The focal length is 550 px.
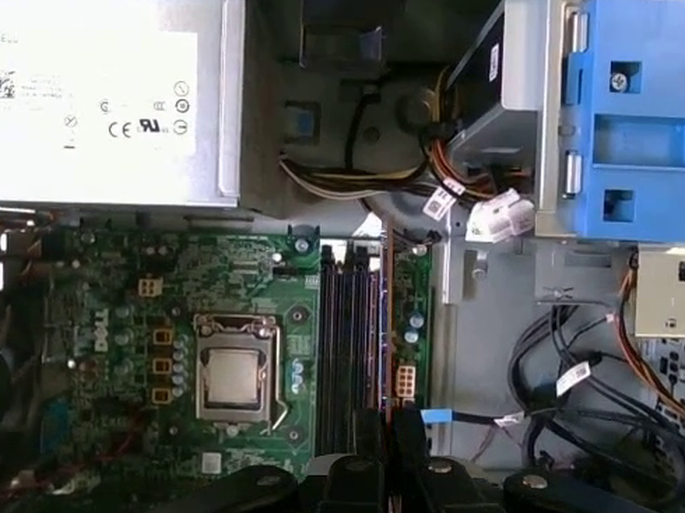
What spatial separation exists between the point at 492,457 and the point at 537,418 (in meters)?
0.052

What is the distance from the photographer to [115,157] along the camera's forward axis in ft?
0.643

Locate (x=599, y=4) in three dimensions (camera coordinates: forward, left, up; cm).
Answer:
(18.3, -8.6, 8.4)

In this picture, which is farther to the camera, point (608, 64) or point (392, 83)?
point (392, 83)

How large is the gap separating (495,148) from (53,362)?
0.954ft

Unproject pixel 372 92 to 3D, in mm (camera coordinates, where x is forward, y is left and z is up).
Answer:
(345, -19, 102)

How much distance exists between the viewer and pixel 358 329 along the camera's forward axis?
1.097 feet

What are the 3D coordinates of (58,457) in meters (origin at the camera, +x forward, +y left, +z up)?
(0.345, 0.180, -0.127)

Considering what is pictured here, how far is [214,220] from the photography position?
0.343 metres

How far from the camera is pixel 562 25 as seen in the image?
0.190 m

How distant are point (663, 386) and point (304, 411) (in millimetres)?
211

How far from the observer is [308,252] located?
1.117ft

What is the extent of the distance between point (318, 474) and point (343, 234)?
0.238m

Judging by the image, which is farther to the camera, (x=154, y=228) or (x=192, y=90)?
(x=154, y=228)

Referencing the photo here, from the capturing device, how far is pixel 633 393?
35.5 centimetres

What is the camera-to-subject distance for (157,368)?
13.26 inches

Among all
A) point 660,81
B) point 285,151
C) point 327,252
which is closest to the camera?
point 660,81

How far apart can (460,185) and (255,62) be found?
13.9 cm

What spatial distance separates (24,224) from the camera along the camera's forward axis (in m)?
0.298

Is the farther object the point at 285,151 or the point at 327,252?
the point at 285,151

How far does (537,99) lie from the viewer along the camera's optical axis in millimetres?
195

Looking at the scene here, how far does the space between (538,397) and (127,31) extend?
30.9 centimetres

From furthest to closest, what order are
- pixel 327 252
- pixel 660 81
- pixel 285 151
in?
pixel 285 151
pixel 327 252
pixel 660 81
